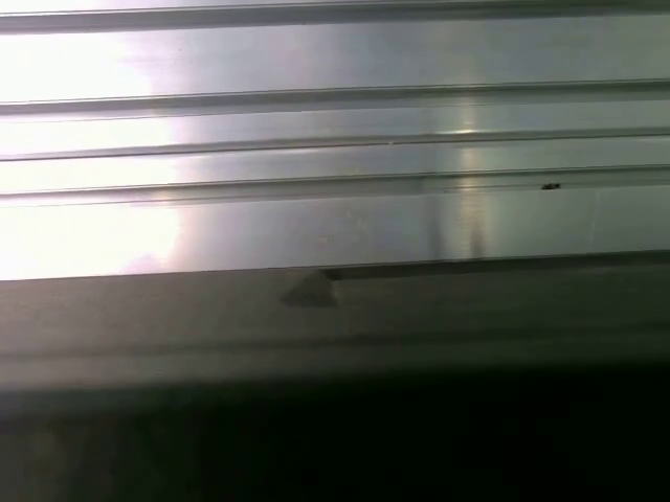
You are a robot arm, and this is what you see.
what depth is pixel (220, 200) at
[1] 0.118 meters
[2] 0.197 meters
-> 2
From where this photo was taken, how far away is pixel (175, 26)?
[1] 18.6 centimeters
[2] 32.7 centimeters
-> 1
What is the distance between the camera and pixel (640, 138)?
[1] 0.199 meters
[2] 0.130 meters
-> 1
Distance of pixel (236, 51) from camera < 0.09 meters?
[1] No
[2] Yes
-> 1
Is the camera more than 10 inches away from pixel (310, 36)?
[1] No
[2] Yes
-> 1
